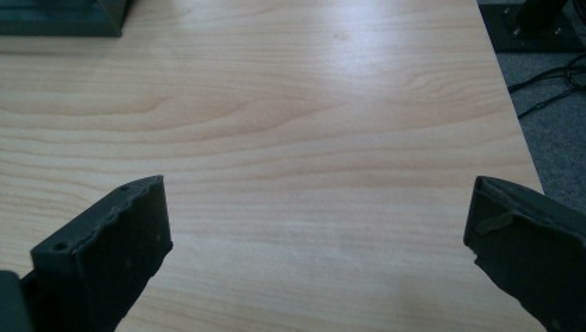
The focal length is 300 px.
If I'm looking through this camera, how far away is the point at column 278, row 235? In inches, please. roughly 5.3 inches
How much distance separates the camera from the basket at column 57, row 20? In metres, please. roughly 0.224 metres
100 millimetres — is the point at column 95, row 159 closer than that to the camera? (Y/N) N
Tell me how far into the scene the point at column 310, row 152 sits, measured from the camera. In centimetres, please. roughly 15.8 centimetres
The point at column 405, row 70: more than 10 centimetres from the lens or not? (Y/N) Y
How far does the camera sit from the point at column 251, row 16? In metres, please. roughly 0.229 metres
